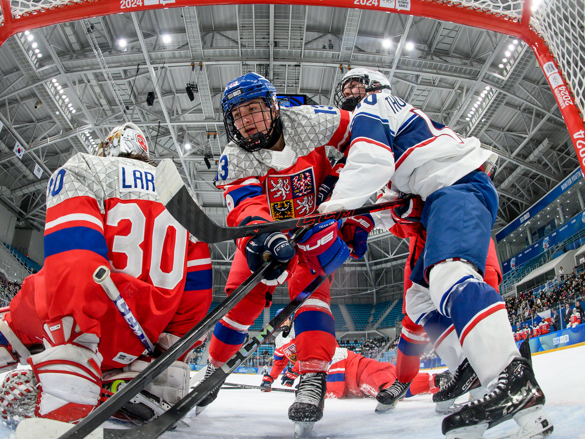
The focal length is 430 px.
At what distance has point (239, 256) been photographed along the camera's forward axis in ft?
7.65

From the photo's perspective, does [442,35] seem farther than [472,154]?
Yes

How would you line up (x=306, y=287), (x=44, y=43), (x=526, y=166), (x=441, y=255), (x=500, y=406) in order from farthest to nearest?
1. (x=526, y=166)
2. (x=44, y=43)
3. (x=306, y=287)
4. (x=441, y=255)
5. (x=500, y=406)

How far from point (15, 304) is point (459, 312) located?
73.8 inches

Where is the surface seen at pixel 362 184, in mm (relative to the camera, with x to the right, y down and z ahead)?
(234, -119, 1535)

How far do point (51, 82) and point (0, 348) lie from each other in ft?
33.7

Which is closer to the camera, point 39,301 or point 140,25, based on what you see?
point 39,301

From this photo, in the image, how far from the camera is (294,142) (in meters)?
2.08

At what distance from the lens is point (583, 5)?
202 centimetres

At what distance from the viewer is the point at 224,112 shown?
210cm

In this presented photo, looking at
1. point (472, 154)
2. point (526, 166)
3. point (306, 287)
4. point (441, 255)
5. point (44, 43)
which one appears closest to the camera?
point (441, 255)

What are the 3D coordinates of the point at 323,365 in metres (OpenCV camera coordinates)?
(0.14, 0.69, 2.05)

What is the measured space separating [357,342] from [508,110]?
1313 centimetres

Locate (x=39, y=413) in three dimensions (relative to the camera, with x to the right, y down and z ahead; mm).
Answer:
(-721, 553, 1154)

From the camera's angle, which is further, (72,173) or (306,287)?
(306,287)

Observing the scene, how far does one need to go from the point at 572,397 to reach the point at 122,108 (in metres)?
11.5

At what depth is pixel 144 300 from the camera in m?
1.55

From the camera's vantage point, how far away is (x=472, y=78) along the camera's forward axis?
10.9 m

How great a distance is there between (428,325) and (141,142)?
5.21 feet

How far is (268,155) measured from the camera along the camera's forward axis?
206cm

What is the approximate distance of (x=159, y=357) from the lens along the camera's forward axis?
51.4 inches

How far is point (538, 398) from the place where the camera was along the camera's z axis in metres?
1.13

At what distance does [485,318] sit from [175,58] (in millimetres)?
10290
